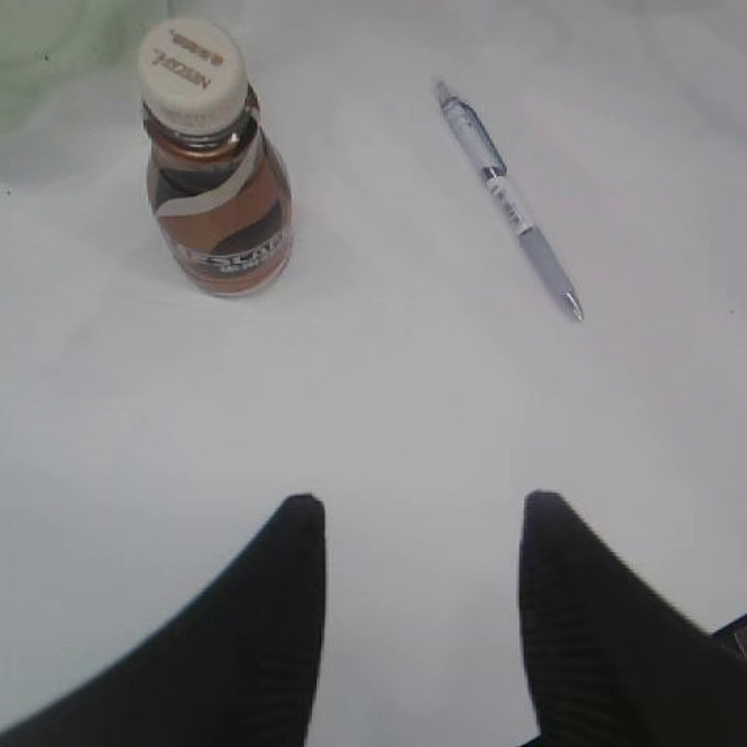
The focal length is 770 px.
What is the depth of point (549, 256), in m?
0.405
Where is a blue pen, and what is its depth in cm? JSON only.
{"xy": [512, 203], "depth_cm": 41.1}
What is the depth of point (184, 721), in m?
0.064
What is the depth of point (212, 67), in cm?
23.4
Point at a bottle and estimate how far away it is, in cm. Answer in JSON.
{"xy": [215, 172], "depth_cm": 27.1}
